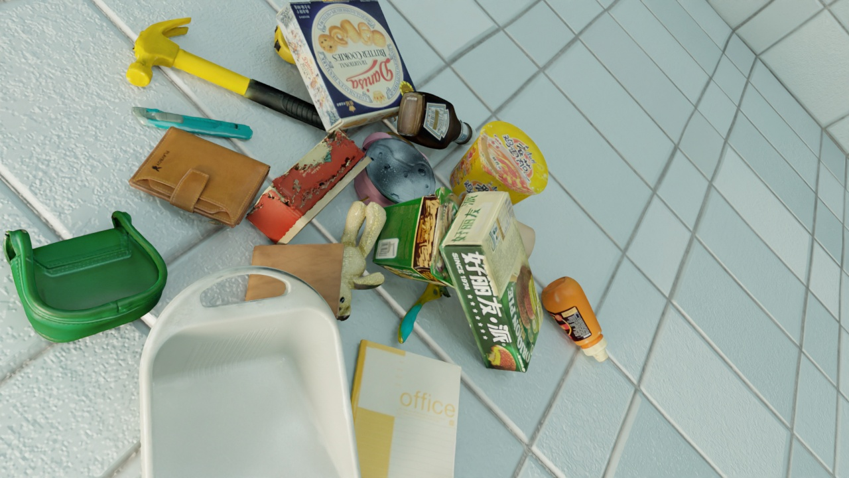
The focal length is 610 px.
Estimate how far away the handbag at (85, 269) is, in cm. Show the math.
Opposite edges: (18, 296), (158, 251)
True size across the line of sight ≈ 14.7 cm
Apparent size = sqrt((158 - 18)^2 + (296 - 251)^2) = 147 px
Distance = focal length * true size / apparent size = 610 * 14.7 / 147 = 61.0 cm
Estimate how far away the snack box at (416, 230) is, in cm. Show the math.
Opposite edges: (441, 187), (441, 286)
True size across the line of sight ≈ 13.3 cm
Apparent size = 286 - 187 = 99 px
Distance = focal length * true size / apparent size = 610 * 13.3 / 99 = 81.9 cm
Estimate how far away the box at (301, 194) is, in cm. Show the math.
Opposite edges: (260, 231), (352, 140)
True size across the line of sight ≈ 16.9 cm
Apparent size = sqrt((352 - 260)^2 + (231 - 140)^2) = 129 px
Distance = focal length * true size / apparent size = 610 * 16.9 / 129 = 79.9 cm
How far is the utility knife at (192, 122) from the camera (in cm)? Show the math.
Opposite edges: (134, 114), (252, 134)
True size across the line of sight ≈ 15.5 cm
Apparent size = sqrt((252 - 134)^2 + (134 - 114)^2) = 120 px
Distance = focal length * true size / apparent size = 610 * 15.5 / 120 = 78.8 cm
